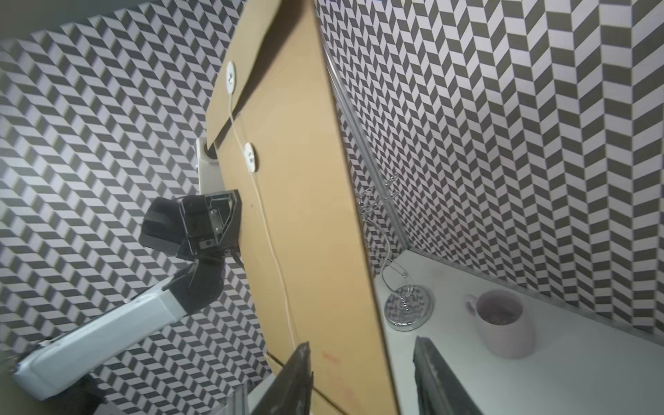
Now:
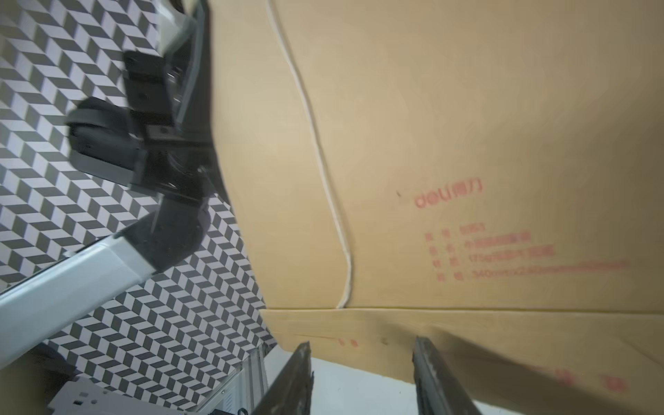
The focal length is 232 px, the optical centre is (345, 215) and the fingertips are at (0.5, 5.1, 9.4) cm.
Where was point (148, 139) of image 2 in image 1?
[199, 249]
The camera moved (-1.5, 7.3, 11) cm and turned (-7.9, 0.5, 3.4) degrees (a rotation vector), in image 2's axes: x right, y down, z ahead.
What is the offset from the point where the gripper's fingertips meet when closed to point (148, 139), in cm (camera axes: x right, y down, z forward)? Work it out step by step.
Same point in image 1: (199, 249)
Lens distortion: small, but non-square pixels can throw off triangulation
Depth by eye ≈ 17.4 cm
Right of the camera ≈ -14.9 cm
Down from the camera ≈ -5.4 cm
From the fingertips = (right, down, depth) − fingertips = (-14.9, -5.4, 17.4) − (0.5, 5.1, 9.4) = (-15.4, -10.5, 8.0) cm
Would closing now pinch that exact spot? no
